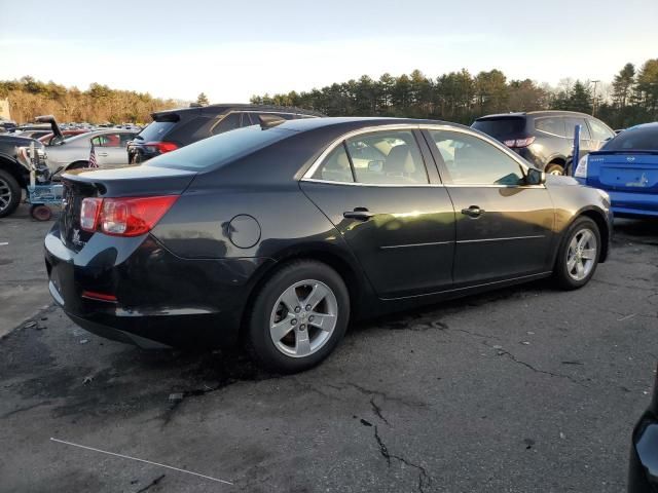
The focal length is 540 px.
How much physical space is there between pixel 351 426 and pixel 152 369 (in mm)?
1432

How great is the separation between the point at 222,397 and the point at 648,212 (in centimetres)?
608

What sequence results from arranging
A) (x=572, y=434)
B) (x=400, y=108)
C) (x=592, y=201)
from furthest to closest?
(x=400, y=108), (x=592, y=201), (x=572, y=434)

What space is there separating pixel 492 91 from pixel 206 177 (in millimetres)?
61483

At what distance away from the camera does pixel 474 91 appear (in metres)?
61.3

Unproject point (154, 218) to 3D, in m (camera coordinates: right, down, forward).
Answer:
(-0.93, -0.15, 2.91)

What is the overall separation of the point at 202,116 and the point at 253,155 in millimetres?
4938

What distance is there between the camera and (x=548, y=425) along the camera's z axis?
109 inches

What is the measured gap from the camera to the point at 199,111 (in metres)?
7.96

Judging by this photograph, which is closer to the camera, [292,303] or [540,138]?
[292,303]

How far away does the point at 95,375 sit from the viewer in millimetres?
3393

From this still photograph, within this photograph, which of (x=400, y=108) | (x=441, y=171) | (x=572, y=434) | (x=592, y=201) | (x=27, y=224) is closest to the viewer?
(x=572, y=434)

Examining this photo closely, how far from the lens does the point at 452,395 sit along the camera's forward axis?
3092 mm

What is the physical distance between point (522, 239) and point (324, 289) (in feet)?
6.49

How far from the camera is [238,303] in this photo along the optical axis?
310 cm

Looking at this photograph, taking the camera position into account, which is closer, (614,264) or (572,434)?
(572,434)

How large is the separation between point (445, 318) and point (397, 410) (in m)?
1.55

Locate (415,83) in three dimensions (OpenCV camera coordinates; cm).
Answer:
(1104, -2070, 6900)

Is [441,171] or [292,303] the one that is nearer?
[292,303]

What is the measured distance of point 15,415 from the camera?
2.93 meters

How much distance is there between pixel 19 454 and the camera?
257 cm

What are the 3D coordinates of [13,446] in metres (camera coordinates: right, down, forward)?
(-1.53, 0.97, 2.64)

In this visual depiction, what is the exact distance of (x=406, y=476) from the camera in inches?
93.7
